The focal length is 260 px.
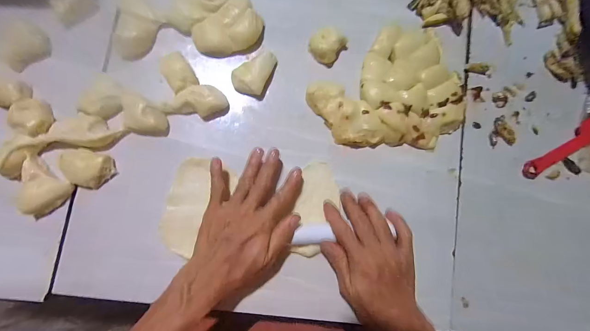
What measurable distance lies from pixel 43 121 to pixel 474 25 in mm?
604

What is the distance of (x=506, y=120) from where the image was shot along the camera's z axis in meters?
0.38

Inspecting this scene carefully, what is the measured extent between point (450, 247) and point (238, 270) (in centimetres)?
28.9

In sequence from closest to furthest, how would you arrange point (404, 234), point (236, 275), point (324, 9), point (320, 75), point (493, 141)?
point (236, 275), point (404, 234), point (493, 141), point (324, 9), point (320, 75)

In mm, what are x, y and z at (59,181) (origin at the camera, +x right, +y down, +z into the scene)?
(-279, 20, 307)

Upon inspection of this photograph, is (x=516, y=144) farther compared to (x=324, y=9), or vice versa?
(x=324, y=9)

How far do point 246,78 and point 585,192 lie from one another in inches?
20.79

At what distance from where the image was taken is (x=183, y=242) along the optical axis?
334mm

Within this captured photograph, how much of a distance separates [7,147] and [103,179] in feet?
0.33

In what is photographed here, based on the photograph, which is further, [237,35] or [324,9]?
[324,9]

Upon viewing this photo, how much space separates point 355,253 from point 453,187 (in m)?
0.18

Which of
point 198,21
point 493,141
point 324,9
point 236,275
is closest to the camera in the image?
point 236,275

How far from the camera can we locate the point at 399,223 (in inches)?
12.52

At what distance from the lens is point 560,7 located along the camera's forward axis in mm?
390

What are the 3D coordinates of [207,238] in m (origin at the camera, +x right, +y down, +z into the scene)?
(-0.097, 0.082, 0.287)

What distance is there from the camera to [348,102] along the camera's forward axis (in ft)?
1.11

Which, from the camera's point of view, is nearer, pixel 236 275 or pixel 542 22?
pixel 236 275

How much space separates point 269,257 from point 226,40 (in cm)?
28.0

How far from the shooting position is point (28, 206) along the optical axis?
291 mm

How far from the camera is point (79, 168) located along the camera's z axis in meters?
0.31

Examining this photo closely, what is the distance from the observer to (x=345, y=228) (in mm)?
303

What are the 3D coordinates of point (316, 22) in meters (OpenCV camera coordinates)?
(0.043, -0.279, 0.504)

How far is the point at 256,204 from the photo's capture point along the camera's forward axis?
11.81 inches
